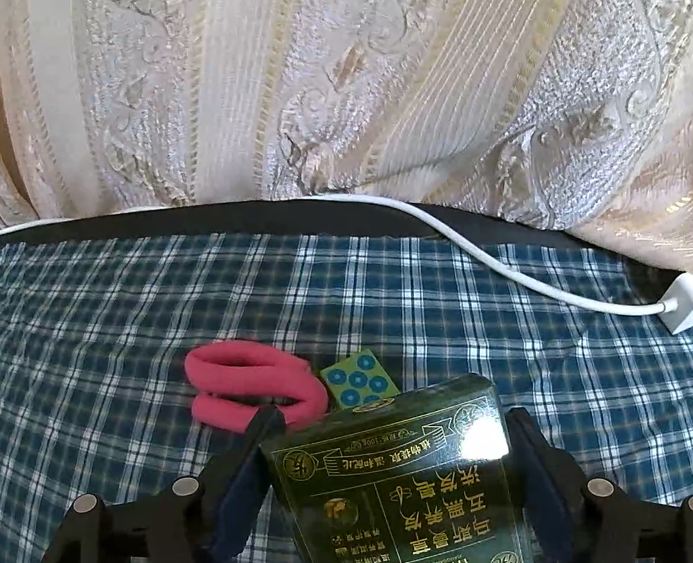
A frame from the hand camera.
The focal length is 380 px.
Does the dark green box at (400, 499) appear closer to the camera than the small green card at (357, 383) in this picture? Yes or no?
yes
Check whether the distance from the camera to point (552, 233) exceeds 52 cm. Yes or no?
no
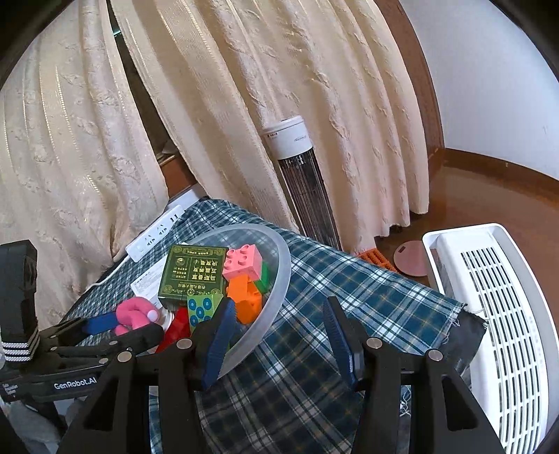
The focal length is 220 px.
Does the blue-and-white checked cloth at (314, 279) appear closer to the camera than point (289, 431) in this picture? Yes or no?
no
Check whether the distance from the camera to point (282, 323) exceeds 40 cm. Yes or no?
no
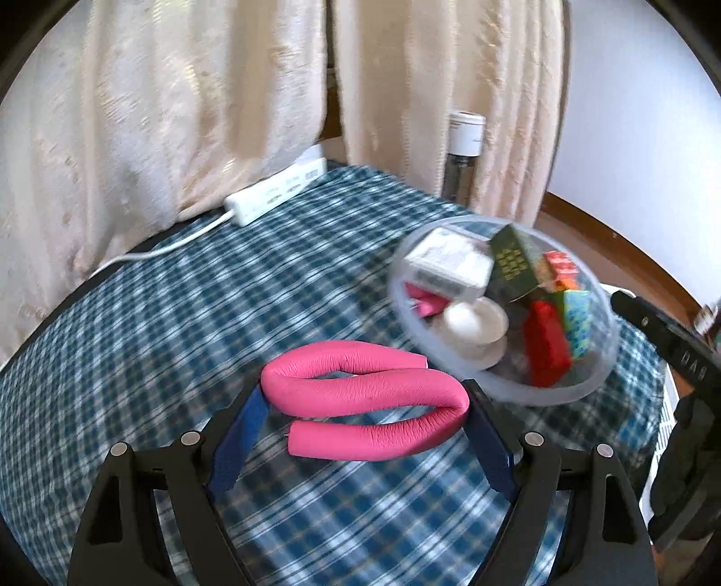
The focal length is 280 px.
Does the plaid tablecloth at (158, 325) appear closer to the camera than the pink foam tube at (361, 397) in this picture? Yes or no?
no
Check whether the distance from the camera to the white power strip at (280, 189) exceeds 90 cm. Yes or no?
no
